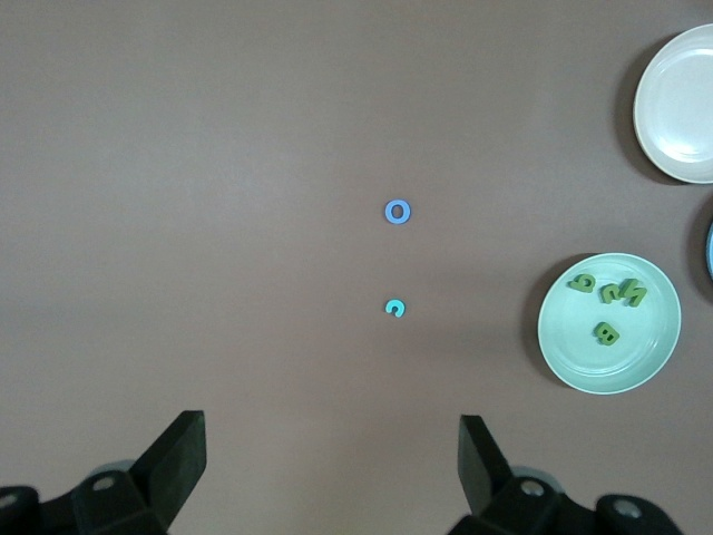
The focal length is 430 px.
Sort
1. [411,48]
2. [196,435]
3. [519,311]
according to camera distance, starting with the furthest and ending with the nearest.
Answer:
[519,311], [411,48], [196,435]

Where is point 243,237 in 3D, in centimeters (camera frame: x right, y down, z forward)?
(-15.8, -4.7, 58.7)

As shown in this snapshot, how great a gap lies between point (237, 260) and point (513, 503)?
536 mm

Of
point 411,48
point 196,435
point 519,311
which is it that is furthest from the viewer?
point 519,311

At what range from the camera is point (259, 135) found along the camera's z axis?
0.570m

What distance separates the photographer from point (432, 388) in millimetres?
619

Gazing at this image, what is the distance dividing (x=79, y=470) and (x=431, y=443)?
0.515 meters

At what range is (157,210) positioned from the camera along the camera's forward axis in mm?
579

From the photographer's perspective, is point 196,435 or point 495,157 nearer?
point 196,435

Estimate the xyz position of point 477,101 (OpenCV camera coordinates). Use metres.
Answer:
(0.156, -0.226, 0.572)

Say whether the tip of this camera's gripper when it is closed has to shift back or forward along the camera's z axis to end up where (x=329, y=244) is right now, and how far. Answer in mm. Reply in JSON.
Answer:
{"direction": "forward", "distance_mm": 426}

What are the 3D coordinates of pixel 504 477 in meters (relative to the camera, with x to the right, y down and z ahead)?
(0.038, 0.054, 0.114)

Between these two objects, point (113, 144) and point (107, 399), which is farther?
point (107, 399)

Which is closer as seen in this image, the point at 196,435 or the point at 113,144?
the point at 196,435

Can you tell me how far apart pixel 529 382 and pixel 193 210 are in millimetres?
531

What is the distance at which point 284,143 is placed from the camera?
0.572 metres

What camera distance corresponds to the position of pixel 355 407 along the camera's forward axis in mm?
620

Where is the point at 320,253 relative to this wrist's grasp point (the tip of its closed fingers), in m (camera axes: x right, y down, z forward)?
(-0.044, -0.088, 0.427)

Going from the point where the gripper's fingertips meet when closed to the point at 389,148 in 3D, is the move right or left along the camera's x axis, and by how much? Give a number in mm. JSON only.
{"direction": "right", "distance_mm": 50}

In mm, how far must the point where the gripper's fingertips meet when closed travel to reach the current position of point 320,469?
522

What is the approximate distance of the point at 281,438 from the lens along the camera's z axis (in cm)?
62.4

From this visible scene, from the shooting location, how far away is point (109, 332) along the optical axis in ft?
1.965

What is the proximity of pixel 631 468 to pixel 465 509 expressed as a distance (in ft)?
0.841

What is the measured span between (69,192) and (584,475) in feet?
2.745

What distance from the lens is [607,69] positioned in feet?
1.873

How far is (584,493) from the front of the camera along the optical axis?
64.5cm

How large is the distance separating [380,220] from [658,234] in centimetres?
39.1
